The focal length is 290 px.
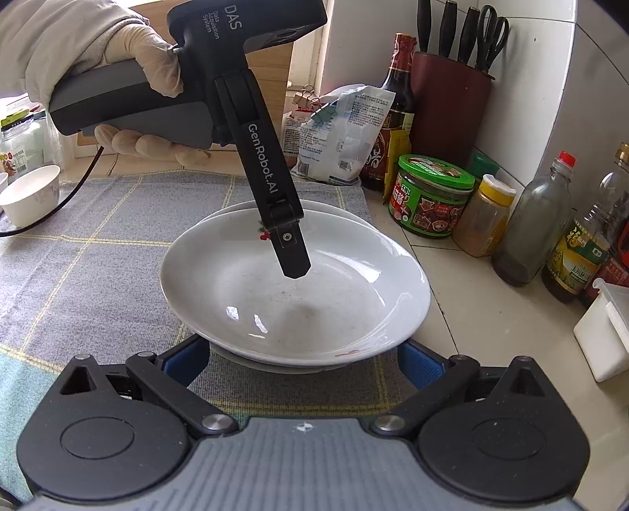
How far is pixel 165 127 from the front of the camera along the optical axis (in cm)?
15.5

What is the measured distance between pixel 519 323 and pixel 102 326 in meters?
0.405

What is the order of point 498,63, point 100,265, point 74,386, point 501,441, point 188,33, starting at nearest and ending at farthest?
point 501,441, point 74,386, point 188,33, point 100,265, point 498,63

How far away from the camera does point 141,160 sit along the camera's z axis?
1.416ft

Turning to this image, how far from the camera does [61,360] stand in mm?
159

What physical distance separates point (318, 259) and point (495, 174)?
31.3 cm

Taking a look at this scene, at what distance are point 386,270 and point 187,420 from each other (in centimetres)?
16.0

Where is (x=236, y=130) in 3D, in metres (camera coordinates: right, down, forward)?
(-0.032, -0.066, 0.125)

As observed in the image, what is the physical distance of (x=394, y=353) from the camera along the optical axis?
212 millimetres

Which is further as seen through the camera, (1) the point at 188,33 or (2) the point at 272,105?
(2) the point at 272,105

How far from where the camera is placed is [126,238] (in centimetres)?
27.8

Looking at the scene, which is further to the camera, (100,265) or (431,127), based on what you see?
(431,127)

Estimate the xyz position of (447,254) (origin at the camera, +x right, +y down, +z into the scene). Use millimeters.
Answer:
(176, -19, 331)

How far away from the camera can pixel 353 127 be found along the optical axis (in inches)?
14.42

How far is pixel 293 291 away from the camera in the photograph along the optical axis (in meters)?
0.193

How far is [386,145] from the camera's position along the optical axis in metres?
0.381

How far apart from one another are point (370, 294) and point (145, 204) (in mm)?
303

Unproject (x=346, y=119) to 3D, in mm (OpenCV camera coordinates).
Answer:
(59, -210, 368)

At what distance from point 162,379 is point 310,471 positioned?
5.0 centimetres

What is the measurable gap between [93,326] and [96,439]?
0.200 m

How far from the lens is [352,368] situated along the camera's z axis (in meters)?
0.200

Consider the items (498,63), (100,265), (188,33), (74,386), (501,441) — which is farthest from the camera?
(498,63)
